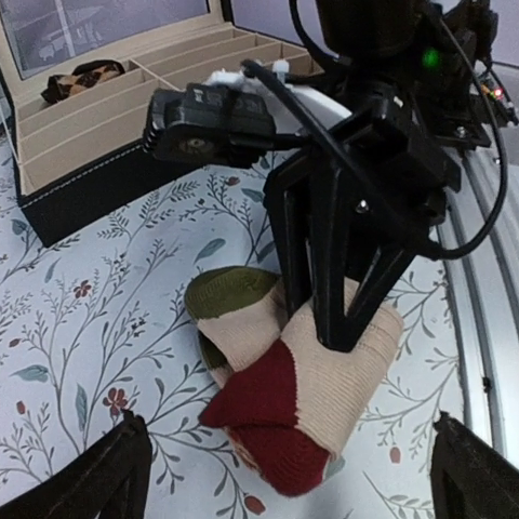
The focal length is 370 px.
Question: Is the target, the tan knit at pixel (x=337, y=383), left or right of where the fingers are?
Answer: right

Question: By how much should the gripper move forward to bring its tips level with the tan knit at pixel (x=337, y=383)?
Answer: 4.1 cm

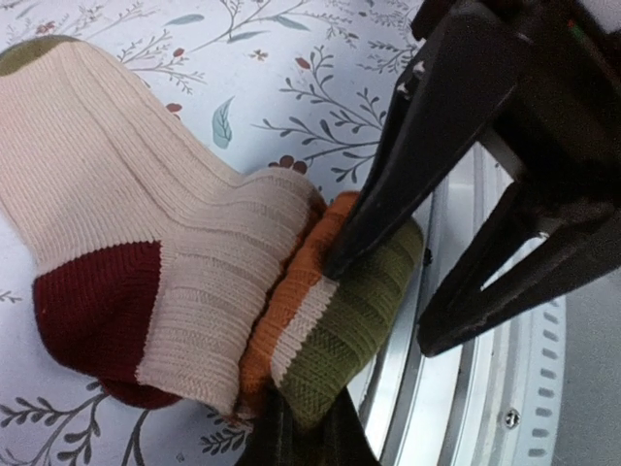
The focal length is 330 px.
Question: Is the target, the sock at pixel (x=160, y=247), left or right of where the fingers are?
Answer: left

Question: By how much should the gripper move forward to bring its tips level with the sock at pixel (x=160, y=247)?
Answer: 2.5 cm

